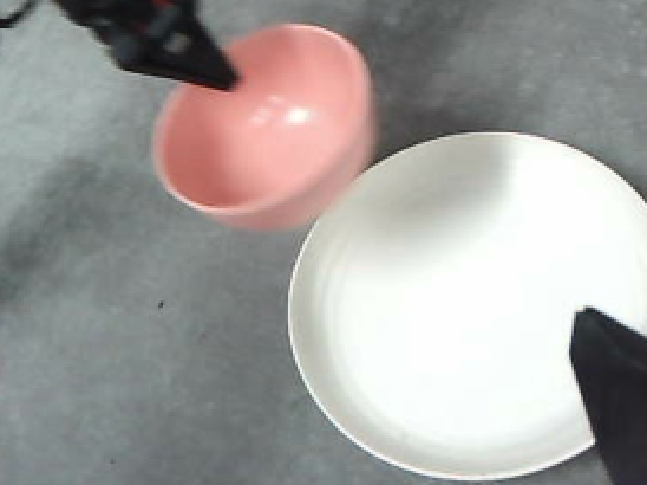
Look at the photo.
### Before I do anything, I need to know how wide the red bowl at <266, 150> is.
about 12.8 cm

